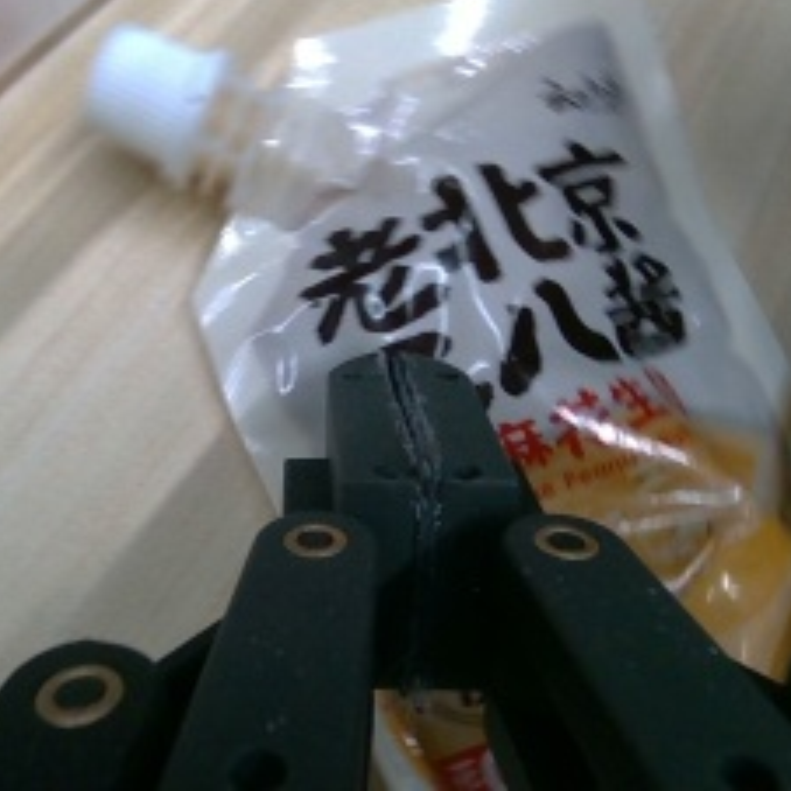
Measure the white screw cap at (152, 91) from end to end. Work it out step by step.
Real size ≈ 1.7 cm
Edge pixels: (131, 149), (170, 44)
Apparent size = √((170 − 131)² + (149 − 44)²) = 112 px
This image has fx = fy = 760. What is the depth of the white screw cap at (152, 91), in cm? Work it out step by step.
Distance from the camera = focal length × real size / apparent size = 760 × 1.7 / 112 = 11.5 cm
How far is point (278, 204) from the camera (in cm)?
12.3
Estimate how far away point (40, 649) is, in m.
0.10
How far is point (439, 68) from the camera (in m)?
0.12
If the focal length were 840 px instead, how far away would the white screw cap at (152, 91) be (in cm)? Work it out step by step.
Distance from the camera = focal length × real size / apparent size = 840 × 1.7 / 112 = 12.8 cm
